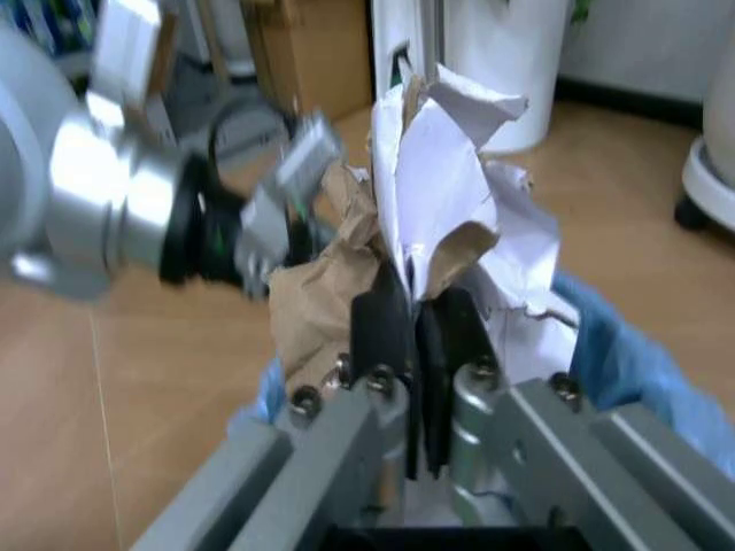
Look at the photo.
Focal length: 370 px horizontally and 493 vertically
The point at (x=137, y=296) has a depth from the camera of 97 centimeters.
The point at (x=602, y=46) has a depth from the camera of 129 centimeters.
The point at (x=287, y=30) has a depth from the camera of 138 centimeters.
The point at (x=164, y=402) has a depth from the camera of 73 centimeters.
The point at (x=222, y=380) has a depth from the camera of 74 centimeters.
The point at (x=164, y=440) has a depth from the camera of 67 centimeters.
